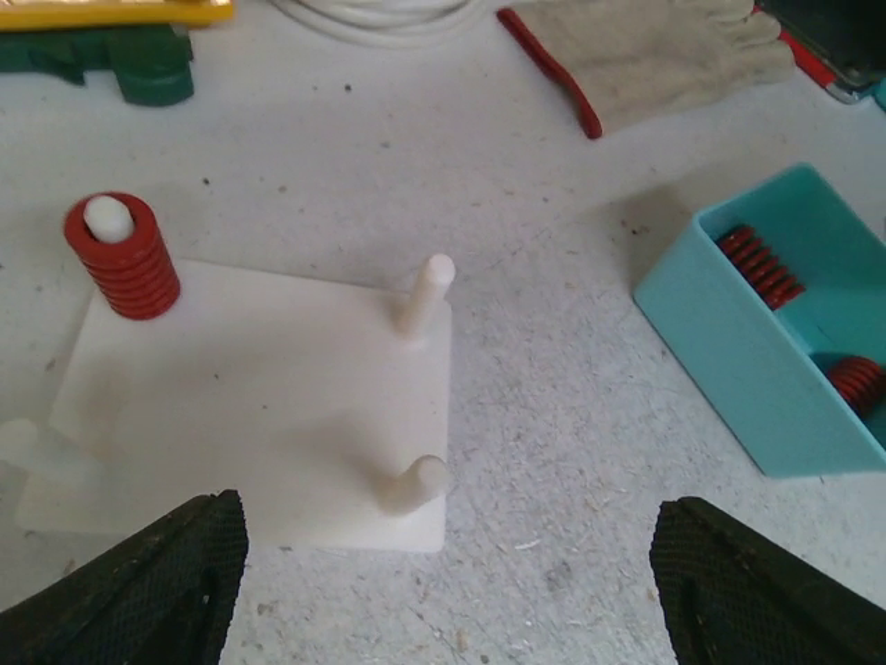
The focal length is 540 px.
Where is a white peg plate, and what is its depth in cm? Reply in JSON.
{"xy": [265, 402], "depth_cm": 23.1}
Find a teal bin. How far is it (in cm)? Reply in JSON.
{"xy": [755, 353], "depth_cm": 25.8}
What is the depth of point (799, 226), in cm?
31.2
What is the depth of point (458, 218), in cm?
31.5
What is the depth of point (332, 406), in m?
0.238
